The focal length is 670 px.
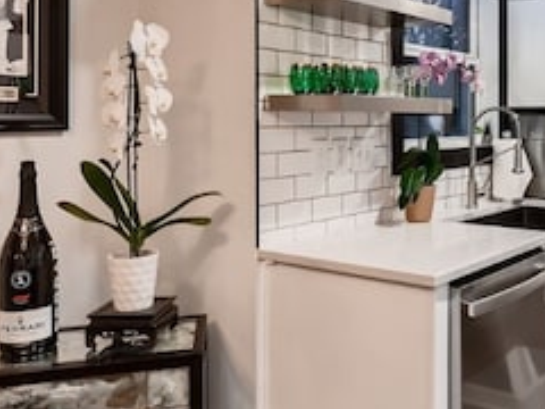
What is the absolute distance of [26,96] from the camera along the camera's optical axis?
2291 millimetres

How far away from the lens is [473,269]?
1871 millimetres

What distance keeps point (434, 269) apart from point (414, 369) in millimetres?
271

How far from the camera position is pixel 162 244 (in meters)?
2.50

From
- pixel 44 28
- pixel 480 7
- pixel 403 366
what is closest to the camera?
pixel 403 366

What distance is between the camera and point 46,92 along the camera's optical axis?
233 centimetres

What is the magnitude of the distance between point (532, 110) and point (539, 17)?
0.53 meters

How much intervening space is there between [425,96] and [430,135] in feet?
0.87

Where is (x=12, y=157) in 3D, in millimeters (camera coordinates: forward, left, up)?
(2313, 756, 161)

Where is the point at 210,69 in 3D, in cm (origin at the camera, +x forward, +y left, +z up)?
(226, 19, 44)

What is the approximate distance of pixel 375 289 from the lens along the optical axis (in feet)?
6.27

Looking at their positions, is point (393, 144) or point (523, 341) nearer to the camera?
point (523, 341)

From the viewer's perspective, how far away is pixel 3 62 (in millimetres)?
2237

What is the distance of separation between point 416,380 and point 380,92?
1.18 metres

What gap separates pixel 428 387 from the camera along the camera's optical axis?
181 centimetres

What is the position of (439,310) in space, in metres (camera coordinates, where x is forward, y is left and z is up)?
(1.80, -0.45, -0.28)

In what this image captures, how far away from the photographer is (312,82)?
2149mm

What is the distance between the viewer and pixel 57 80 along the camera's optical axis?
2334 mm

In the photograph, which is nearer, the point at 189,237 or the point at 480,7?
the point at 189,237

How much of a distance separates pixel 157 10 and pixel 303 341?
1.22m

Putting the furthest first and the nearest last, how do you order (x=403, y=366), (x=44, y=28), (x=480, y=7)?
(x=480, y=7)
(x=44, y=28)
(x=403, y=366)

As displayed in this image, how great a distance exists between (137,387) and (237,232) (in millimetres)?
511

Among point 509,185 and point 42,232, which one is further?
point 509,185
